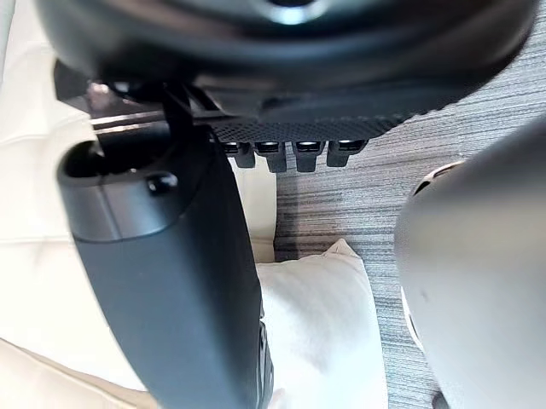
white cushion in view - 1
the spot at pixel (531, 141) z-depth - 6.4cm
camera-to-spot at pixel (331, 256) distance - 50.0cm
